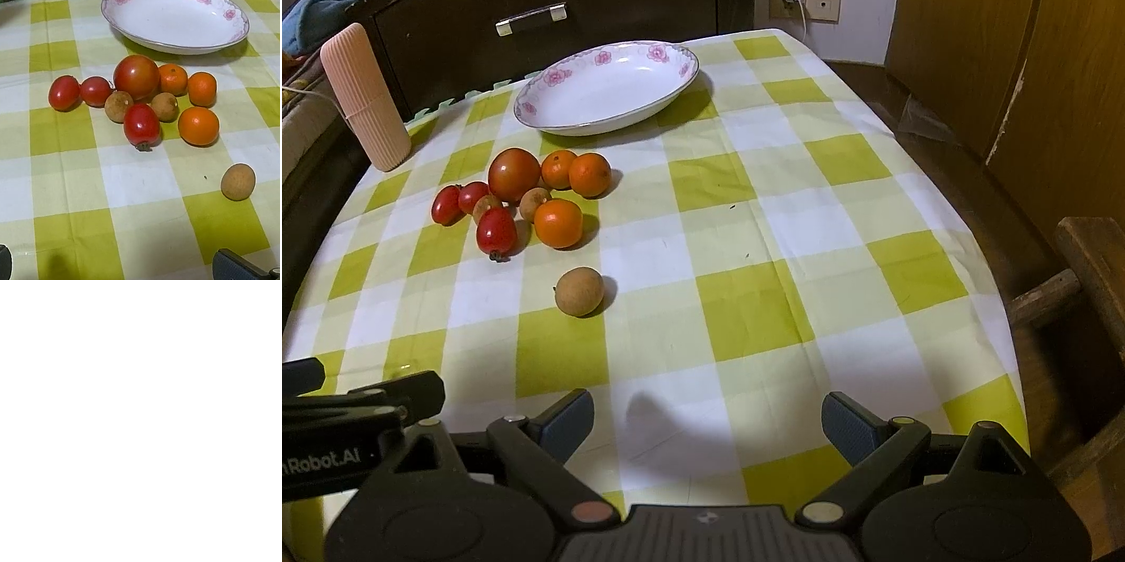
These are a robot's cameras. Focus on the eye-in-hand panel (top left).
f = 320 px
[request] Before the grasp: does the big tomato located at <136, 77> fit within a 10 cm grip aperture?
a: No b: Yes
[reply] b: Yes
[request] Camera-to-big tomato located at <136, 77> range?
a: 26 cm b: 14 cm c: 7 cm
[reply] a: 26 cm
